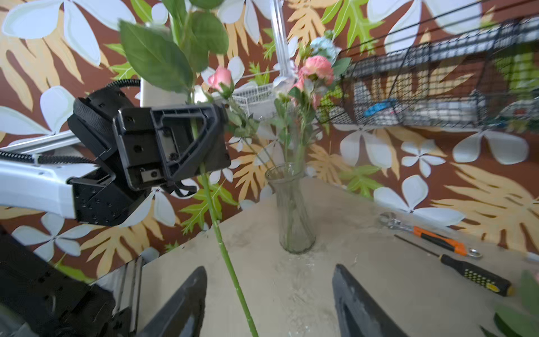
If this photo were rotated 180 degrees, which would then sit nearer the bottom edge, the pink flower near (221, 77) or the vase?
the pink flower

Moving your eyes downward from the top of the picture, which do you hit first: the pink flower near (221, 77) or the vase?
the pink flower

